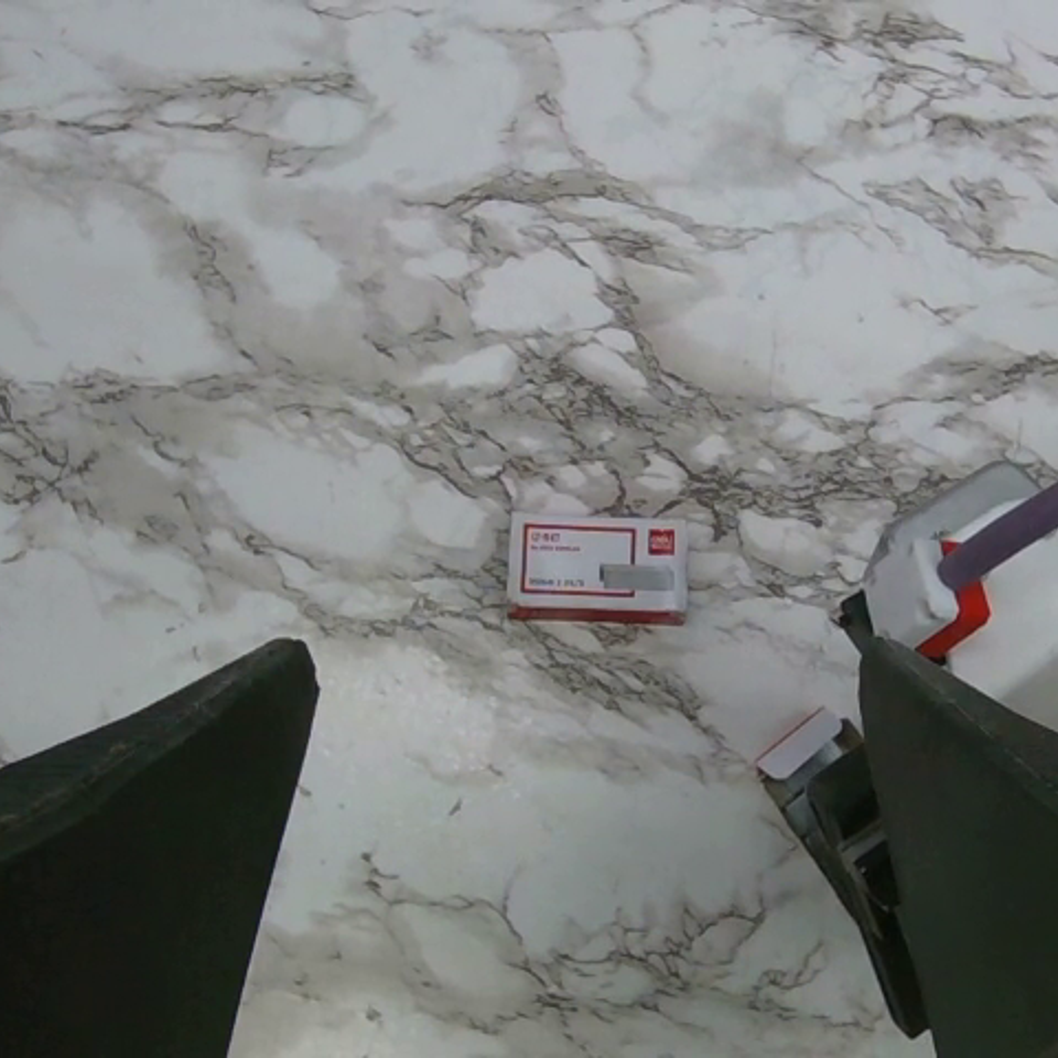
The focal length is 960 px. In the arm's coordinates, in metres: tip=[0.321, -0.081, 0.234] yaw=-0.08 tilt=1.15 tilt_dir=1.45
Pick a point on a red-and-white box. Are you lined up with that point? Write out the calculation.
Red-and-white box: at (598, 567)
Spot straight below the gripper: (557, 751)
Error right in the picture ≈ 0.015 m
Error up in the picture ≈ 0.066 m
Picture right, in the arm's axes = (cos(yaw), sin(yaw)) = (cos(-0.08), sin(-0.08)) = (0.997, -0.080)
Picture up, in the arm's axes = (-sin(yaw), cos(yaw)) = (0.080, 0.997)
Move = error right × picture right + error up × picture up = 0.015 × (0.997, -0.080) + 0.066 × (0.080, 0.997) = (0.020, 0.065) m
Goal = tip + move = (0.321, -0.081) + (0.020, 0.065) = (0.341, -0.016) m
Length of the move = √(0.020² + 0.065²) = 0.068 m
Lined up (within 0.02 m)? 0.068 ≥ 0.02, so no
